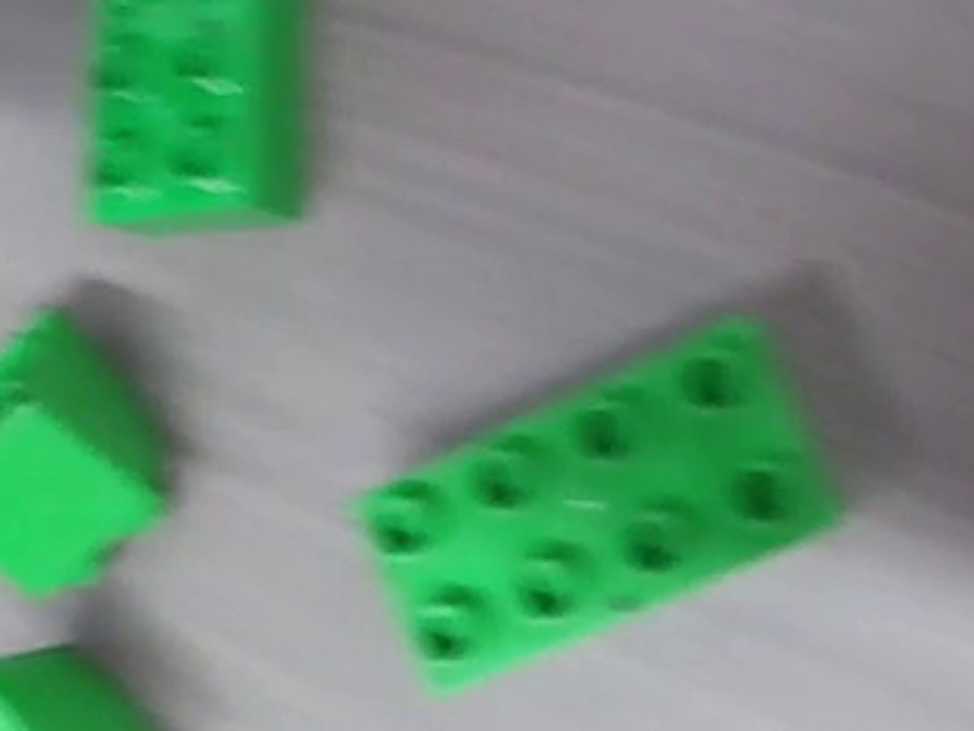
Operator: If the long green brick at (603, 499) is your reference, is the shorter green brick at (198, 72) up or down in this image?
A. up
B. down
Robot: A.
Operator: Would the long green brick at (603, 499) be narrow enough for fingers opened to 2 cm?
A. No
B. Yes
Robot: A.
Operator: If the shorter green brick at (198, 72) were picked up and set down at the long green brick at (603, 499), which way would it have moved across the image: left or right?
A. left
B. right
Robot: B.
